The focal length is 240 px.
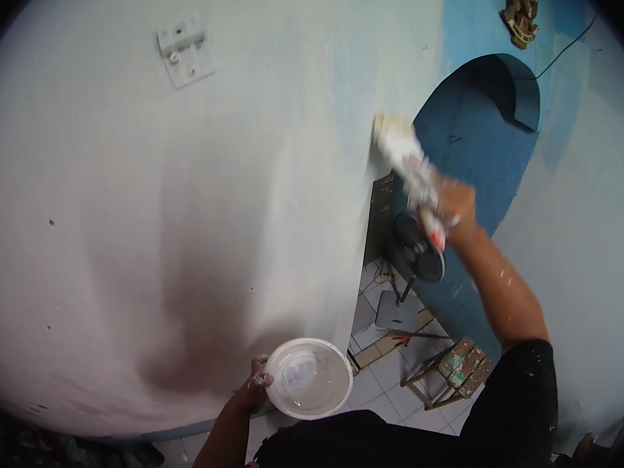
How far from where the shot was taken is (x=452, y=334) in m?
1.722

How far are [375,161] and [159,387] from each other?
0.795 m

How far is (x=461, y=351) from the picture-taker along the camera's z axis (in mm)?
1049

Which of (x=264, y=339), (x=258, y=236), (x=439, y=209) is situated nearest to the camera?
(x=439, y=209)

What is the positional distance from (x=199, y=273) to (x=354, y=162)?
26.2cm

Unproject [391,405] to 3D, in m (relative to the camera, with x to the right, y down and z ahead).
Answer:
(0.592, 1.245, 1.352)

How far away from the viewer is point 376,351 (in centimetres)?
174.3

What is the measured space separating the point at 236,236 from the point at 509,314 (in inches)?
15.50

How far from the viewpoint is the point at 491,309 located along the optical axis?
10.19 inches

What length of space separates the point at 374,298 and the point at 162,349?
192.2cm

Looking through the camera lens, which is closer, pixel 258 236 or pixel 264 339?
pixel 258 236

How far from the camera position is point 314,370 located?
0.465 m

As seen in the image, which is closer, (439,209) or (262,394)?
(439,209)

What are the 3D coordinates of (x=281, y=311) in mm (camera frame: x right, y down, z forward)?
(-63, 159, 473)

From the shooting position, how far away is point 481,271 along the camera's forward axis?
0.868ft

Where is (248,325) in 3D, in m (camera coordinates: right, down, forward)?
(-0.130, 0.187, 0.456)

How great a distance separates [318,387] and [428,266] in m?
0.948

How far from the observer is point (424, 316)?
186.1 centimetres

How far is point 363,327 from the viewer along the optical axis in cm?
191.4

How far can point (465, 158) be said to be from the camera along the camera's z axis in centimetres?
112.4

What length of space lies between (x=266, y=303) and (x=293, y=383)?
19.9cm

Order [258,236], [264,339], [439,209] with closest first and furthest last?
1. [439,209]
2. [258,236]
3. [264,339]
